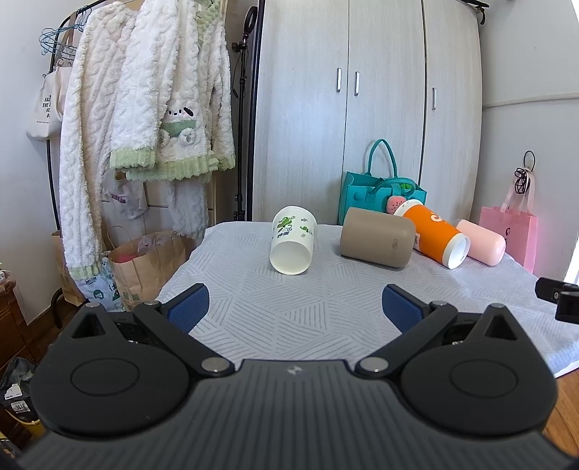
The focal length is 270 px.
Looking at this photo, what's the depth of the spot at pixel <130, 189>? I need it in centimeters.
104.3 centimeters
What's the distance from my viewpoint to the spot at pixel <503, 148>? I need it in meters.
0.903 meters
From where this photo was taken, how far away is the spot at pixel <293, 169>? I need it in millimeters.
1019 millimeters
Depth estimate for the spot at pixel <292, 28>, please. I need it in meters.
0.847 meters
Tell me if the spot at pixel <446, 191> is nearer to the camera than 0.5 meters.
no
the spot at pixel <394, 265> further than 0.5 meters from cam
no
